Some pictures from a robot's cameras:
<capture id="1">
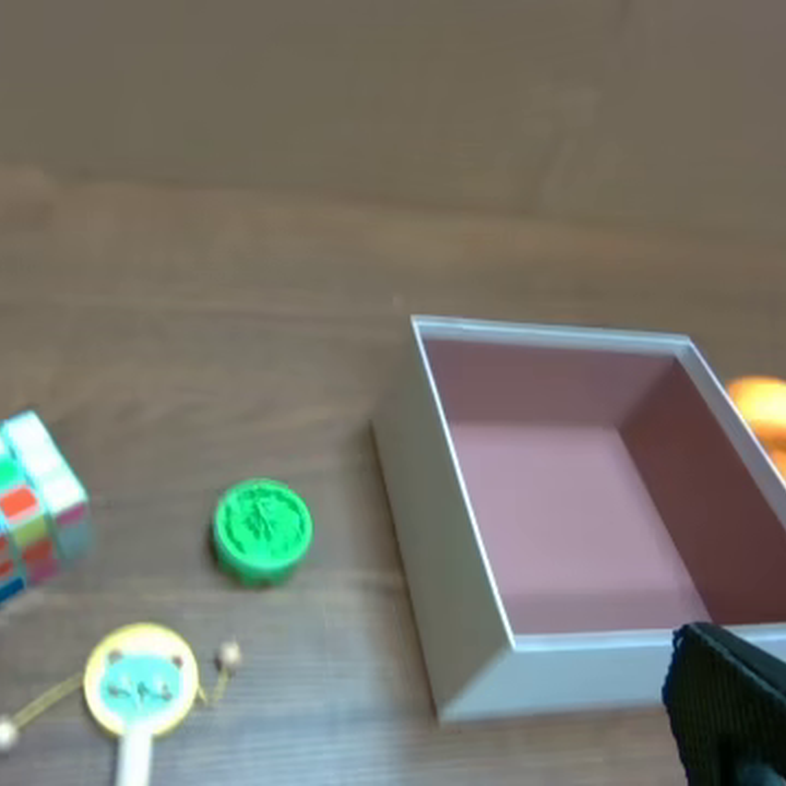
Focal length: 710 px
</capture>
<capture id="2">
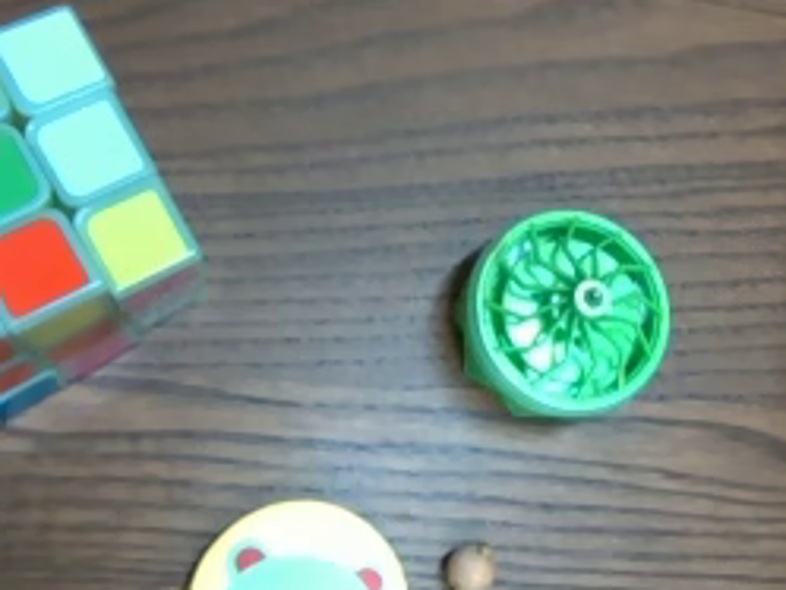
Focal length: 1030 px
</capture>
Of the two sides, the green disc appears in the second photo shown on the right.
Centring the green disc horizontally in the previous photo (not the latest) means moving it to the right.
